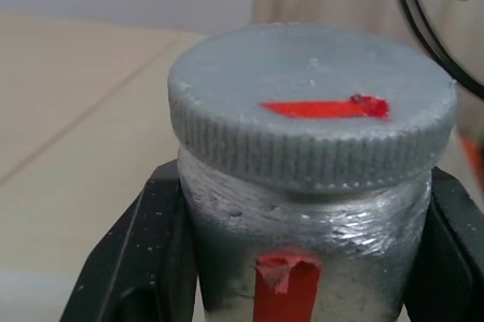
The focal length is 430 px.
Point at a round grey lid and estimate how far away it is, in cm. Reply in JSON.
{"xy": [222, 80], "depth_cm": 6.6}
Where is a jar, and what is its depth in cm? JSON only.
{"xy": [306, 189], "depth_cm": 5.7}
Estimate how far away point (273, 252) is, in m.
0.063
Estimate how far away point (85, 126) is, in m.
0.391
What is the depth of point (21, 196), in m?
0.305
